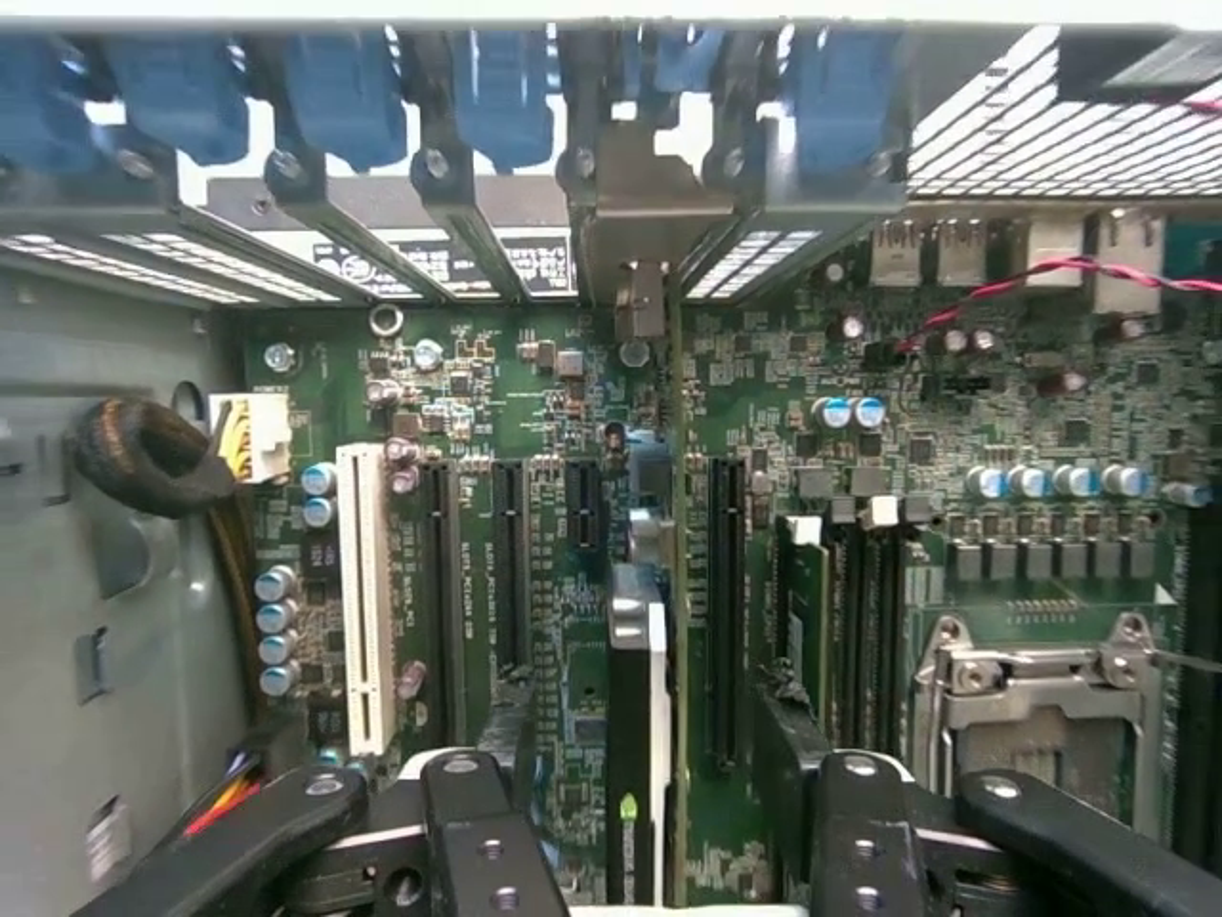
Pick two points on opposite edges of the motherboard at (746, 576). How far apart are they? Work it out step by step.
Physical size: about 26.9 cm
Opposite edges: (260, 616), (1183, 541)
Size in the image = sqrt((1183 - 260)^2 + (616 - 541)^2) = 926 px
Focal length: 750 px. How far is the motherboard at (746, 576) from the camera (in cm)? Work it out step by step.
Depth = focal length * physical size / size in the image = 750 * 26.9 / 926 = 21.8 cm
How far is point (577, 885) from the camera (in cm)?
22.5
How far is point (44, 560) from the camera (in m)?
0.145
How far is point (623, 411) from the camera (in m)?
0.215
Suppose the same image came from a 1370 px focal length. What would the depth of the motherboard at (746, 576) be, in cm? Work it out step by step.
Depth = focal length * physical size / size in the image = 1370 * 26.9 / 926 = 39.8 cm
